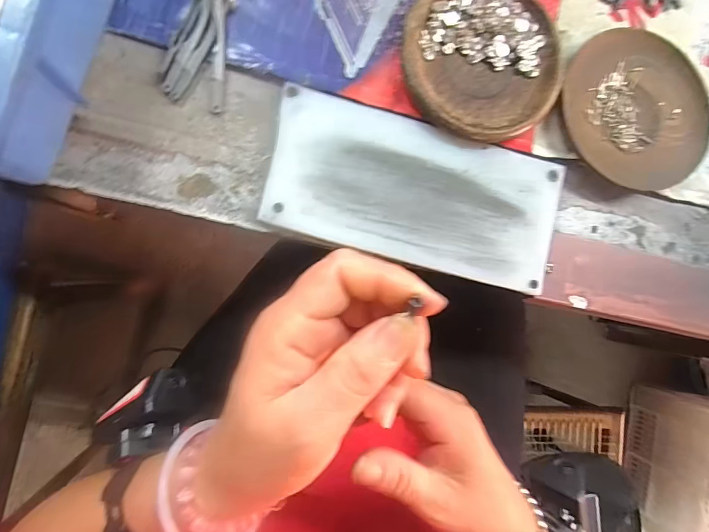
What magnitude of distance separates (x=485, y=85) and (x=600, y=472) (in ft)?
2.34

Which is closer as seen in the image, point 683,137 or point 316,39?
point 316,39

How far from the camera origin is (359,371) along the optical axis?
0.15m

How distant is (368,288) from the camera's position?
15.9 centimetres

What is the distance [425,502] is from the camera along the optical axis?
0.21 metres

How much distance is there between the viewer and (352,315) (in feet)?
0.57

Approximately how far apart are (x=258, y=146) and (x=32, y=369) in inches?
14.36

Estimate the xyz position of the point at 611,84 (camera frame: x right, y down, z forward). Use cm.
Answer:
(18.8, -13.3, 29.8)

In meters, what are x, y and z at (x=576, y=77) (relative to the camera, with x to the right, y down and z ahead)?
(0.160, -0.136, 0.293)

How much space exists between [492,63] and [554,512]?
31.0 centimetres

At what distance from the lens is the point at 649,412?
37.75 inches

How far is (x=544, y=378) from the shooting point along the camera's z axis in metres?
1.19

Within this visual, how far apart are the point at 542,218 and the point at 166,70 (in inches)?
10.51

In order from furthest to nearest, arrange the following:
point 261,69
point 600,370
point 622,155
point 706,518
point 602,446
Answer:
point 600,370 > point 706,518 > point 602,446 > point 622,155 > point 261,69

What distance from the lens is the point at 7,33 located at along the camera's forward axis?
0.17 metres

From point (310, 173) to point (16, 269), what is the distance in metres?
0.32

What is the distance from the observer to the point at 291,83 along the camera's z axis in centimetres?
26.0

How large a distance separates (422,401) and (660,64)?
0.31 m

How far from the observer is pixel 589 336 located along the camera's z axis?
1.07 meters

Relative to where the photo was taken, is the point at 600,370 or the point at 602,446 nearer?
the point at 602,446

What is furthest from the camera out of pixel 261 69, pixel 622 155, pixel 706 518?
pixel 706 518

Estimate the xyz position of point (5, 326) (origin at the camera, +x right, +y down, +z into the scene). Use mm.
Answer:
(-331, 58, 369)

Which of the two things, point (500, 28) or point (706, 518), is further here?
point (706, 518)
